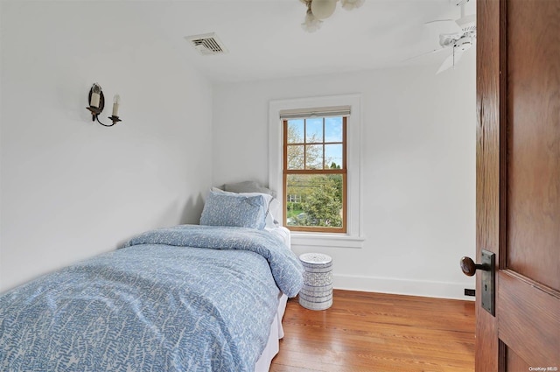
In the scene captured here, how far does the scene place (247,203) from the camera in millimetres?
2180

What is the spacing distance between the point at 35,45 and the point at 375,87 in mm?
2695

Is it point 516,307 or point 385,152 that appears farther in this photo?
point 385,152

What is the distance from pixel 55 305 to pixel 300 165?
2.31 meters

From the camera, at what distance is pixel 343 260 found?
2580mm

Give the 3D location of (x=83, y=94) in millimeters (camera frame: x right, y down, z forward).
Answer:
(-1199, -556, 1398)

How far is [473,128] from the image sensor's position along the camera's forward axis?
233 cm

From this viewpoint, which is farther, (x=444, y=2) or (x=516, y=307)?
(x=444, y=2)

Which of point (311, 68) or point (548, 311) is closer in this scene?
point (548, 311)

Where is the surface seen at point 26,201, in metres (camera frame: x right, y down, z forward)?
(-1.25, 0.08, 1.13)

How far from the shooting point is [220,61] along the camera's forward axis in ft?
7.98

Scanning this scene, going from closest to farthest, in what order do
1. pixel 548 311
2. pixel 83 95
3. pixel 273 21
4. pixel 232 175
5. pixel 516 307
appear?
pixel 548 311 < pixel 516 307 < pixel 83 95 < pixel 273 21 < pixel 232 175

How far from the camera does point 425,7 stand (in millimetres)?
1681

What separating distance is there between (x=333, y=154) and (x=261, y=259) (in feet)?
5.54

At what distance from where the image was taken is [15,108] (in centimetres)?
108

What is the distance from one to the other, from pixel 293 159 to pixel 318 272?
132cm

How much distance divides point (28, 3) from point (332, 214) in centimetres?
274

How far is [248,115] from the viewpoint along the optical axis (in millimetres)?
2826

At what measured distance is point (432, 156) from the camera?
2408mm

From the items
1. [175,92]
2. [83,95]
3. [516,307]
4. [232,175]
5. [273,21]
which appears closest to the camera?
[516,307]

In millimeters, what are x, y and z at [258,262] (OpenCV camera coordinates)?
(-130, 461, 1386)

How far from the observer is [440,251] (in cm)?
240

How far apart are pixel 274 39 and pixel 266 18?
0.25 meters
